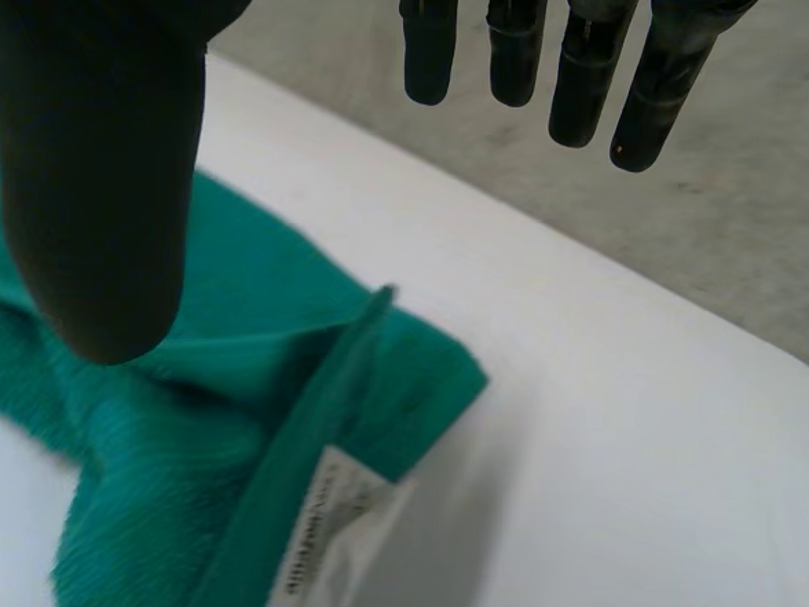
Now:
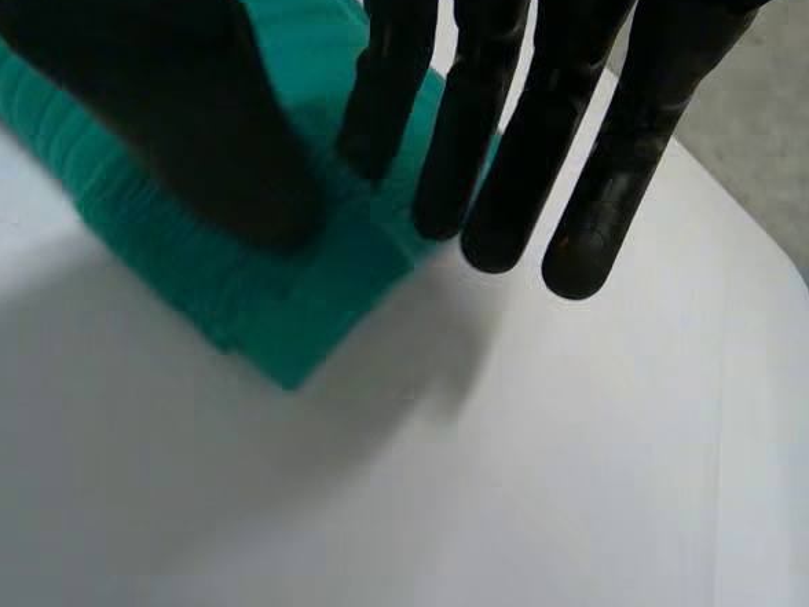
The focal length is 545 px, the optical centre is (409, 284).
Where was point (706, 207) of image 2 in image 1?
[707, 350]
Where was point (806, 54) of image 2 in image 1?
[742, 192]
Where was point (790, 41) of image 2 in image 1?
[724, 185]
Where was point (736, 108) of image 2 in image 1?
[700, 246]
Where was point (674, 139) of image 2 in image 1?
[655, 285]
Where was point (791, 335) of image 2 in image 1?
out of view
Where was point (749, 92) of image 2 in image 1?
[706, 232]
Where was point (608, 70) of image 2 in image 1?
[575, 241]
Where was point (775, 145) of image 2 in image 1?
[748, 269]
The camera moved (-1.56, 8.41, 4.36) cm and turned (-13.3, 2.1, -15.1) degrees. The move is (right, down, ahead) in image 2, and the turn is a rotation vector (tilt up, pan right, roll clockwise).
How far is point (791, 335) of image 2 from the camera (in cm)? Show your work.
Same point in image 1: out of view, so can't triangulate
Estimated depth ≈ 42.4 cm
